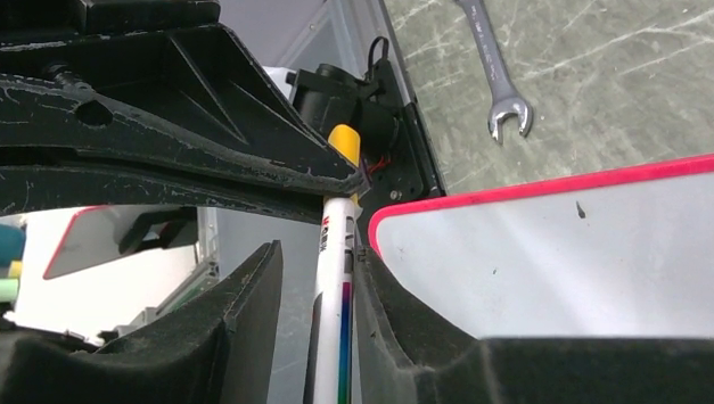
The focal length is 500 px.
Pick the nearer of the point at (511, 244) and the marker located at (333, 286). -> The marker located at (333, 286).
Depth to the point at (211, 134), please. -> About 15.3 centimetres.
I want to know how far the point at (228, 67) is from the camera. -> About 17.7 centimetres.
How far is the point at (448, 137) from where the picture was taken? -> About 52.5 centimetres.
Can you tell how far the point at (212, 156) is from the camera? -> About 14.6 centimetres.
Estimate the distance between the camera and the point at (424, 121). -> About 56.1 centimetres.
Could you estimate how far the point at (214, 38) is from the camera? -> About 17.4 centimetres.
